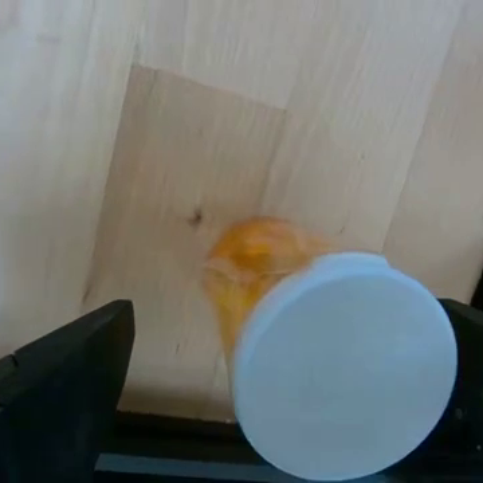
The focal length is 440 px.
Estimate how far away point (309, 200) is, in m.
0.144
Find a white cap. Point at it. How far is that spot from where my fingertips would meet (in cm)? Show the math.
Where the fingertips would meet: at (278, 321), depth ≈ 11.0 cm
White cap: at (344, 362), depth ≈ 8.4 cm
Ahead = object depth - fingertip depth = 8.4 - 11.0 = -2.6 cm
Right of the fingertips ≈ 1.0 cm
Down from the fingertips ≈ 0.4 cm
Straight-line distance = √(ahead² + right² + down²) = √((-2.6)² + 1.0² + 0.4²) = 2.8 cm
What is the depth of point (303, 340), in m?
0.081
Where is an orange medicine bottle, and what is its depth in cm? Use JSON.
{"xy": [255, 269], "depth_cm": 12.1}
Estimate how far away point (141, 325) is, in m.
0.143
